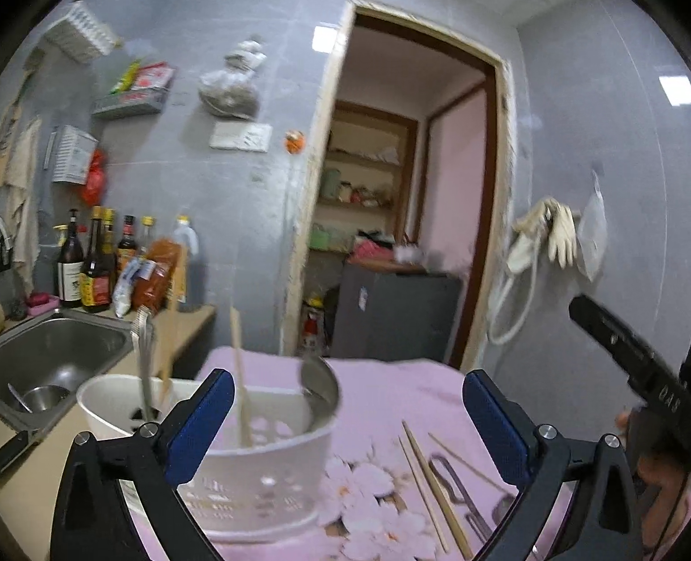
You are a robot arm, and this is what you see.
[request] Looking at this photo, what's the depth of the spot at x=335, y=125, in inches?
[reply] around 78.7 inches
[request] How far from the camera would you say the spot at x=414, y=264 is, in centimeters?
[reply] around 144.9 centimeters
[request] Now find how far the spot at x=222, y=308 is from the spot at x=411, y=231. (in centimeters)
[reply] around 163.3 centimeters
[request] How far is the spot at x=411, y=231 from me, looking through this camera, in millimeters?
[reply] around 2058 millimeters
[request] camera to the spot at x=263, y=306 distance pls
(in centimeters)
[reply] around 78.6 centimeters
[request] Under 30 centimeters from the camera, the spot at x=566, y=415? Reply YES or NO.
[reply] NO
